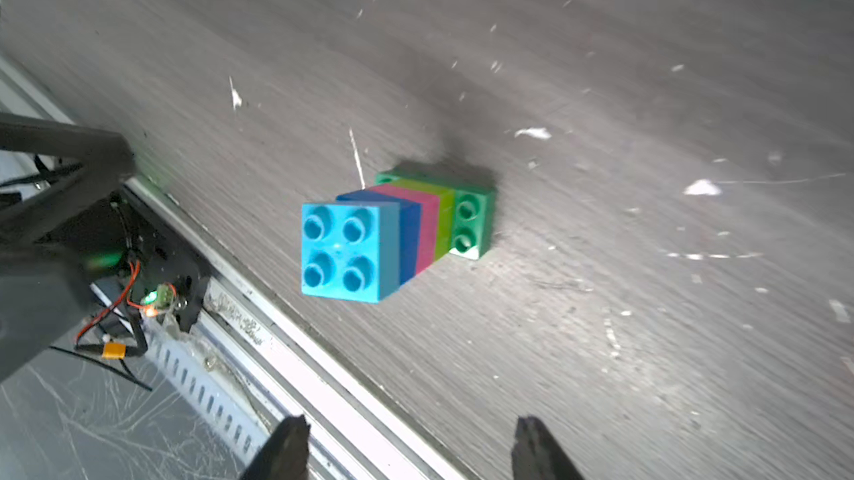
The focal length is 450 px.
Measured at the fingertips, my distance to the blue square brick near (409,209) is 8.9 cm.
